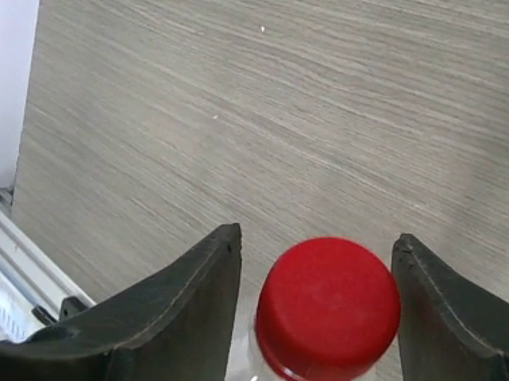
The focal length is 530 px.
Prompt: gap between jaw tips and the red cap? In millimetres, please. Just the number.
Response: 35

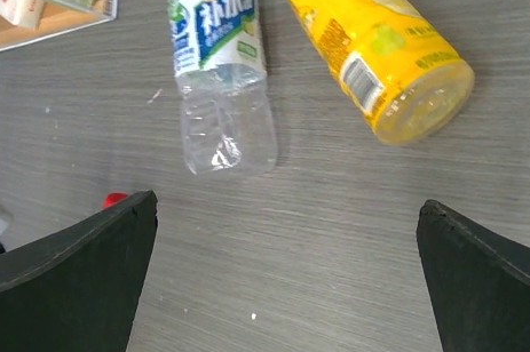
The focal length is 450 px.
Prompt: gap between jaw tips and the white-capped bottle? In millimetres, please. Just the number.
Response: 205

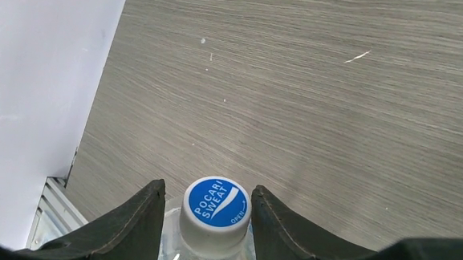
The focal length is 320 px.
Prompt: gap between jaw tips and the white cap at (215, 204)? In millimetres, please. Just the number.
Response: 18

